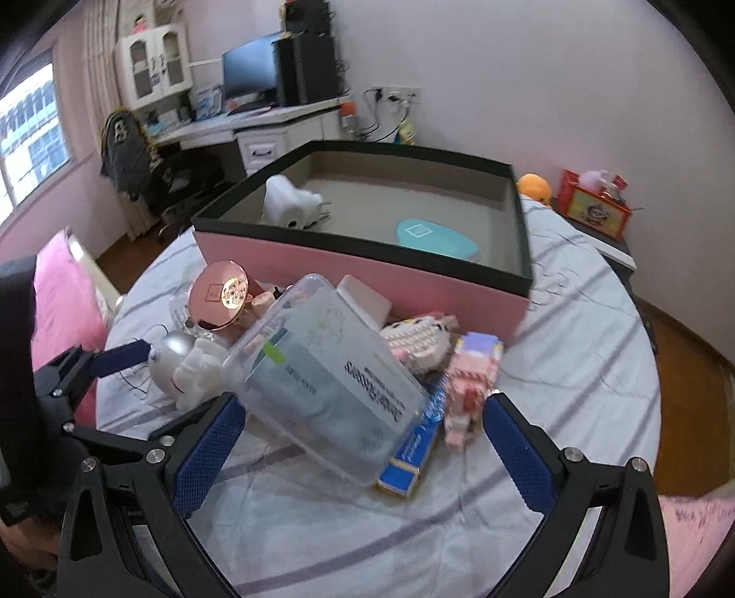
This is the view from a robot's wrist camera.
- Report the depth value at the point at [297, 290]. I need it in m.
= 0.108
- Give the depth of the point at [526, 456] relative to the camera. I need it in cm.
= 7.1
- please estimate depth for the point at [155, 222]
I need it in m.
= 1.813
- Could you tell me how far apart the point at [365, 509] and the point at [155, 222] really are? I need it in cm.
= 258.2
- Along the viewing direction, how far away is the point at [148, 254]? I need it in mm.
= 1581
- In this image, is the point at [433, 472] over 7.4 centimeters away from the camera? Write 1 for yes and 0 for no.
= 1
